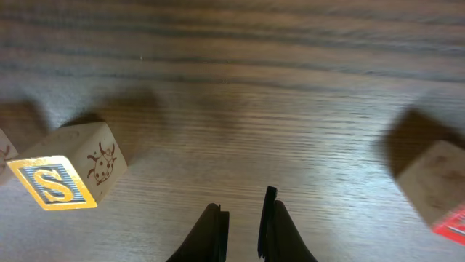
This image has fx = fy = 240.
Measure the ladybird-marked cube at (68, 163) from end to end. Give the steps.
Actual size ≈ 4.2 cm
Endpoints: (50, 134), (96, 206)
Size in the image = √((96 - 50)² + (206 - 134)²) = 85 px
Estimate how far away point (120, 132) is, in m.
0.124
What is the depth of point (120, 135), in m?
0.125
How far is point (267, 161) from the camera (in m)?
0.124
